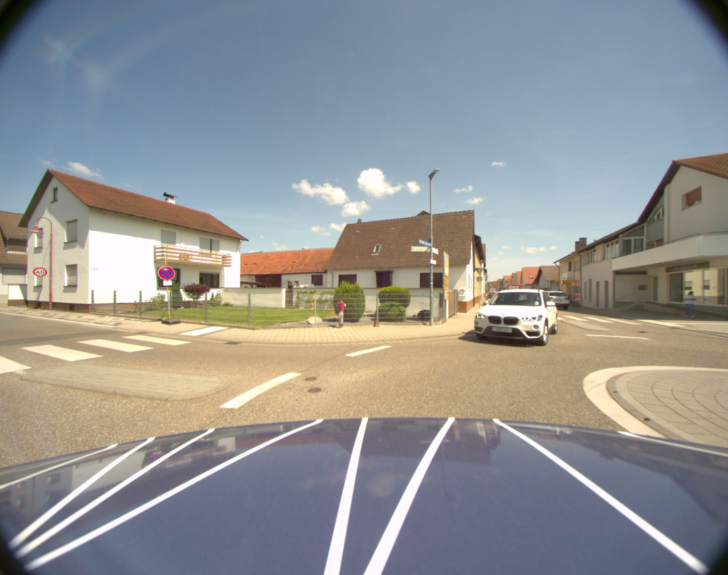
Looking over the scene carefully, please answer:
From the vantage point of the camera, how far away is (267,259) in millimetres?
31645

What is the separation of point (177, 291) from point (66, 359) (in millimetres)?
12757

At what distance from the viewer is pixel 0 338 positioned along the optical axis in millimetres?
8661

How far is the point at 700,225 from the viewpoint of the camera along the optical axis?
16701mm

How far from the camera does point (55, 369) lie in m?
5.36

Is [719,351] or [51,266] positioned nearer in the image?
[719,351]

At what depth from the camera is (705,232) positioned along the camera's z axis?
16.3 metres

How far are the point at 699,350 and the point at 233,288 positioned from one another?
26.7 m

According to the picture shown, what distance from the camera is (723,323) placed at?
13.2 metres

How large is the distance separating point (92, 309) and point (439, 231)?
77.0ft

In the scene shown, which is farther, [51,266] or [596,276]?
[596,276]

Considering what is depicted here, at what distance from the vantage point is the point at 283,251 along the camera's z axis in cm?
3163

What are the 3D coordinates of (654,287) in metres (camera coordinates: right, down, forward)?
(25.30, -0.25, 22.35)

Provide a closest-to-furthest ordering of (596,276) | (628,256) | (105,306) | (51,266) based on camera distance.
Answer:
(105,306)
(51,266)
(628,256)
(596,276)

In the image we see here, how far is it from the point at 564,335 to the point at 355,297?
8.04m

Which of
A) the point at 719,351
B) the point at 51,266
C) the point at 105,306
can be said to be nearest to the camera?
the point at 719,351

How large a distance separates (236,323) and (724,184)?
2801 cm

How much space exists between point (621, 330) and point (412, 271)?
11681mm

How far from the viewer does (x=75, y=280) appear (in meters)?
15.8

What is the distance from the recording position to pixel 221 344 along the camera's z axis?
8.10 m

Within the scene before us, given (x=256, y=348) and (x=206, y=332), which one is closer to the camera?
(x=256, y=348)

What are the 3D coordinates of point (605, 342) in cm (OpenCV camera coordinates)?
(759, 164, 808)

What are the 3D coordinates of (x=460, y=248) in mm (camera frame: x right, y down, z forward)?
(6991, -3110, 18834)
